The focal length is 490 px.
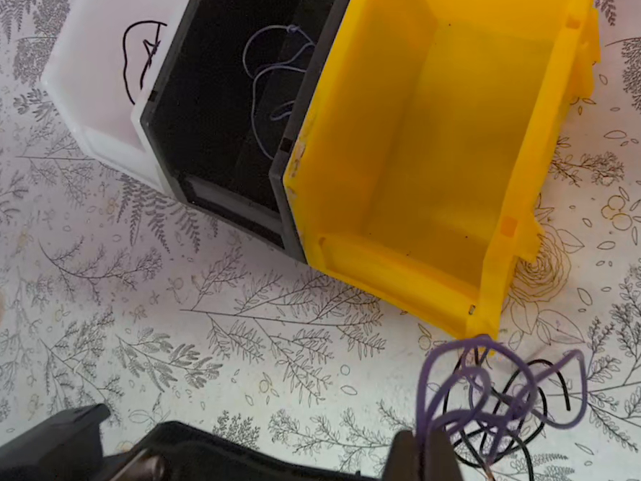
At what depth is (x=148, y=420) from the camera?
399 millimetres

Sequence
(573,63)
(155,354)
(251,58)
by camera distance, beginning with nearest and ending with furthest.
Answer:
(573,63)
(251,58)
(155,354)

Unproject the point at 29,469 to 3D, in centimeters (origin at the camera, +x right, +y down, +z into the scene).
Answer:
(-6.4, 4.8, 13.4)

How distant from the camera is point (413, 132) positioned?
30.3 centimetres

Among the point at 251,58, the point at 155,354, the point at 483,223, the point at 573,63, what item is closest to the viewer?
the point at 573,63

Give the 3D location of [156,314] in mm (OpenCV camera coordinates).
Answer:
(-119, 50, 412)

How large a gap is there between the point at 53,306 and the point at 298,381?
10.23 inches

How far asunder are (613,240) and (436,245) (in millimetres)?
100

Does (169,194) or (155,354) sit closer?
(169,194)

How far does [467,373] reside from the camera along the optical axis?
26.9cm

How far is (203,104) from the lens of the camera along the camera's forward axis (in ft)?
1.130

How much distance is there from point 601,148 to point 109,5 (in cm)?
37.1

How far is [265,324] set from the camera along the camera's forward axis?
0.352m

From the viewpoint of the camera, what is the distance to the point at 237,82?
0.356m

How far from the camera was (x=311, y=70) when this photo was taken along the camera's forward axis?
0.256 metres

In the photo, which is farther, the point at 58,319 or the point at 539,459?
the point at 58,319

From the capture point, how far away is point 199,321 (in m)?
0.387

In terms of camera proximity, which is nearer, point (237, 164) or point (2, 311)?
point (237, 164)

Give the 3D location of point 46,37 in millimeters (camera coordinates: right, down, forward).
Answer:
(-281, -203, 564)

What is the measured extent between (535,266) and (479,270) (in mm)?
31

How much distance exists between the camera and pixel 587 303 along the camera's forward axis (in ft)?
0.778

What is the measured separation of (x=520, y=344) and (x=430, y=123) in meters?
0.135
